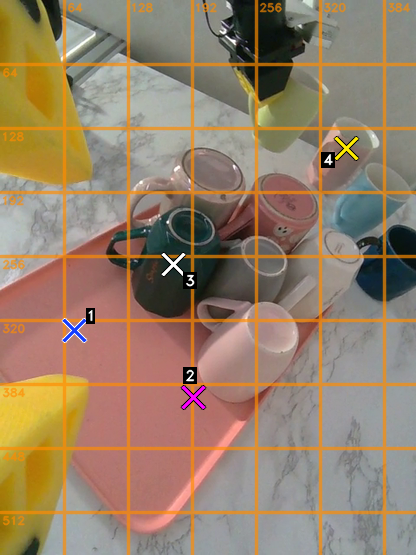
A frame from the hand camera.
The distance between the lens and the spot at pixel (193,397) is 35 cm.
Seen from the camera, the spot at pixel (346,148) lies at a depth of 55 cm.
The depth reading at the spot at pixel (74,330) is 35 cm.
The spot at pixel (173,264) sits 33 cm from the camera.
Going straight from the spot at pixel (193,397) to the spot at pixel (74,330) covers 14 cm.
